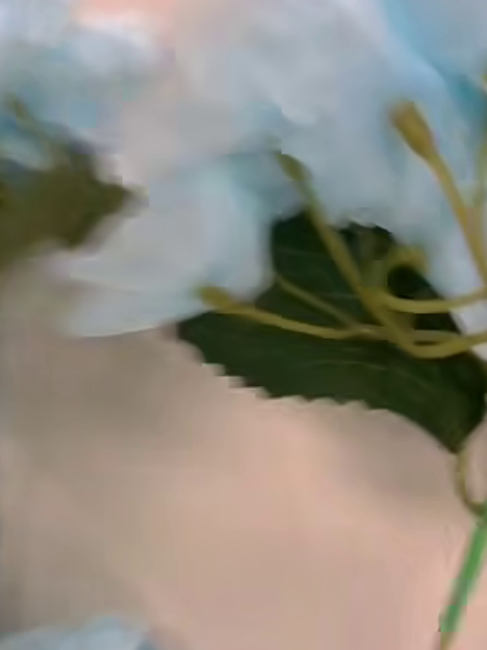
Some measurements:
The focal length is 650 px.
Which sits in front relative to the camera, the surface at (257,398) or the surface at (337,67)?

the surface at (337,67)

Would you say the surface at (476,297) or the surface at (9,483) is farther from the camera?

the surface at (9,483)

The surface at (257,398) and the surface at (337,67): distance (m)?

around 0.127 m

What depth would a depth sensor at the camera report for the surface at (83,468) (m)?

around 0.238 m

Would you say the surface at (169,425) lies more than 0.52 m from where the camera is? Yes or no?

no

distance from the surface at (83,468) to the surface at (9,483) (m)?

around 0.038 m

I'd like the distance from the camera to the surface at (101,620). Measure in m.

around 0.234 m

